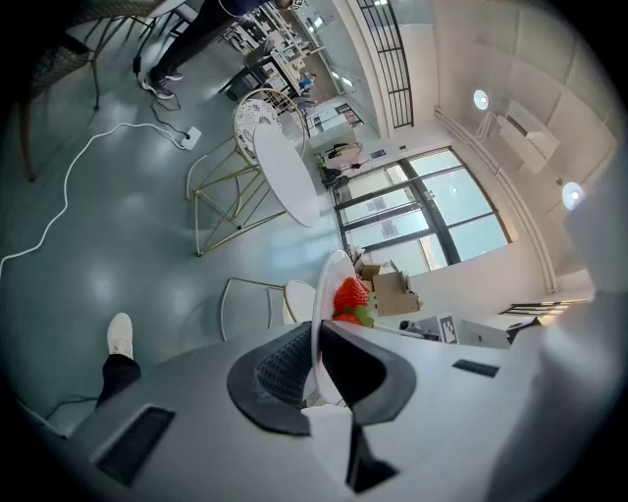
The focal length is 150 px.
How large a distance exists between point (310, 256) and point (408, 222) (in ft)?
9.913

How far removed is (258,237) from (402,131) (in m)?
5.835

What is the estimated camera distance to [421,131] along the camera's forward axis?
3.561 metres

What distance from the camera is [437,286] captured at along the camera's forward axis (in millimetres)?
2631

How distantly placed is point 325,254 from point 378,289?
1.220m

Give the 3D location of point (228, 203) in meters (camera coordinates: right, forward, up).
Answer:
(-0.676, 1.009, 0.360)

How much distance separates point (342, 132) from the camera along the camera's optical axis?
4.200 metres

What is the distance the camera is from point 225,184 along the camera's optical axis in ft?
3.305

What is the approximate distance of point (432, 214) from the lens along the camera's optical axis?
326.3 cm

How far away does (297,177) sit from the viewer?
65.0 centimetres

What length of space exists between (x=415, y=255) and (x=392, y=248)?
24.45 inches

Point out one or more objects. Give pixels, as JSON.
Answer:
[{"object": "plate", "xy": [327, 285]}]

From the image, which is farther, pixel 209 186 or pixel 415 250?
pixel 415 250

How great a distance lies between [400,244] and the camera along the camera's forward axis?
3.530 metres

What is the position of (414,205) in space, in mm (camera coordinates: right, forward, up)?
(2687, 3552, 1240)

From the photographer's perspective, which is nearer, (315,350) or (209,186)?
(315,350)

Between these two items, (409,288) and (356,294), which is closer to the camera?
(356,294)

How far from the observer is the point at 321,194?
12.175ft
